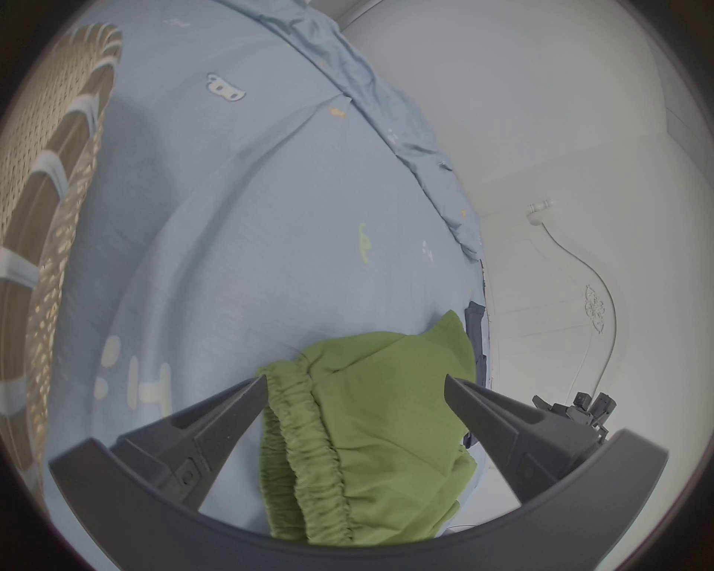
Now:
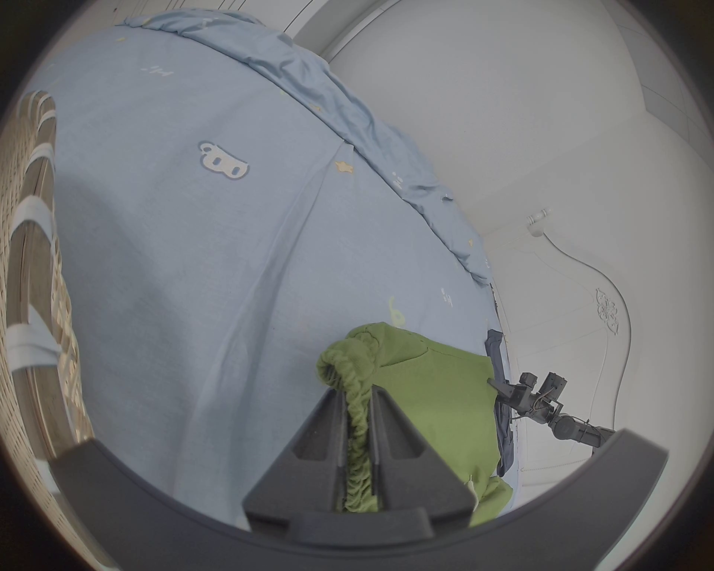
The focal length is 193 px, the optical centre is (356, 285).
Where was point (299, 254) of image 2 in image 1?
[277, 161]
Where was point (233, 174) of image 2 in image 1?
[231, 98]
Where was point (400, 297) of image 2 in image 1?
[373, 227]
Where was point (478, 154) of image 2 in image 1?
[487, 137]
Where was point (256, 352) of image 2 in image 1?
[219, 216]
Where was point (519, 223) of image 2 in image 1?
[519, 210]
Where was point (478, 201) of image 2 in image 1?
[481, 184]
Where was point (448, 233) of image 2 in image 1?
[440, 198]
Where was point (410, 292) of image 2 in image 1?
[386, 228]
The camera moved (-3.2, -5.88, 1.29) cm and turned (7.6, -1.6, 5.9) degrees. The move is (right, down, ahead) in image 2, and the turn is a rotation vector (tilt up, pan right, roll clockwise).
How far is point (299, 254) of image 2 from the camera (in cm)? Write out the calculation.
Same point in image 1: (277, 161)
Lens distortion: too large to triangulate
Estimated depth: about 15.0 cm
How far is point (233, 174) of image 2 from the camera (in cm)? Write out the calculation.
Same point in image 1: (231, 98)
Lens distortion: too large to triangulate
Estimated depth: about 12.8 cm
